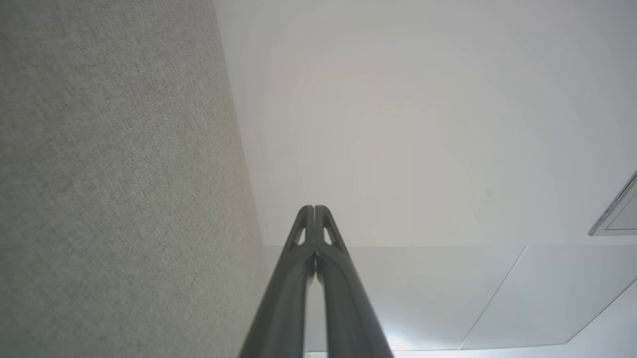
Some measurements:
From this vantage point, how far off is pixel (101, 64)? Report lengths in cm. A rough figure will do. 14 cm
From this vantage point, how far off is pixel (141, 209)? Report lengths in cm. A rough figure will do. 17 cm
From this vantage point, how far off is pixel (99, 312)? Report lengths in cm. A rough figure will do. 14 cm
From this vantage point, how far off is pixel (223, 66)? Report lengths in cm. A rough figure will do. 33 cm
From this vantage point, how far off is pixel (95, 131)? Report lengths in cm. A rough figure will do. 14 cm
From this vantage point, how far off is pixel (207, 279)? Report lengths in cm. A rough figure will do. 26 cm
